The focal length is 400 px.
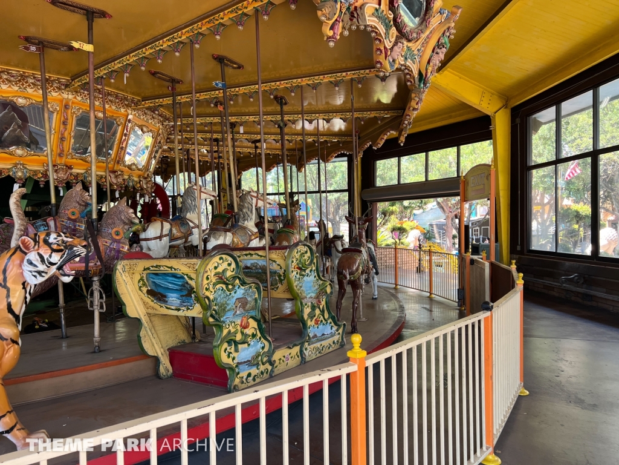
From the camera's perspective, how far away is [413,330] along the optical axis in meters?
6.01

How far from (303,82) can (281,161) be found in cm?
760

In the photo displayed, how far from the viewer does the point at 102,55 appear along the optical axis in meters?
4.36

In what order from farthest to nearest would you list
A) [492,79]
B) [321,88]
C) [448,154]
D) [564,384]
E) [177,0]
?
[448,154] > [492,79] > [321,88] > [564,384] > [177,0]

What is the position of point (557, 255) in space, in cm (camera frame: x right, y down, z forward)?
(539, 49, 882)

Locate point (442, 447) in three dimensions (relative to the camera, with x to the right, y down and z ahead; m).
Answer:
(0.74, 1.19, 2.23)

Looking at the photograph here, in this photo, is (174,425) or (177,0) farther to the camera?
(177,0)

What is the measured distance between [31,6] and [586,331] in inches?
307

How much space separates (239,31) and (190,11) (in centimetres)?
89

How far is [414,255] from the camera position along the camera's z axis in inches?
395

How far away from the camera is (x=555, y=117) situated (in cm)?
877

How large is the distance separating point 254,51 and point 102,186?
3741mm

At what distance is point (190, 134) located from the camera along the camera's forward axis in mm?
9070

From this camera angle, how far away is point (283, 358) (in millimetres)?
3629

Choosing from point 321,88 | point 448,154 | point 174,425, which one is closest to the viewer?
point 174,425

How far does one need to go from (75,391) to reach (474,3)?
7824mm

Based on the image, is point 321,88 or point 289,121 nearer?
point 321,88

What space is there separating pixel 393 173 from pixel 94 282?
10.5 metres

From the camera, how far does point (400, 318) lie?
5895 millimetres

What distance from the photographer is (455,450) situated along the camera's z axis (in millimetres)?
2885

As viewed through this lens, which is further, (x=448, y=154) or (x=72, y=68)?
(x=448, y=154)

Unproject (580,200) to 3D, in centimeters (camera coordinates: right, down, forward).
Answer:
(550, -66, 821)

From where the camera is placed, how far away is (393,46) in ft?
12.0
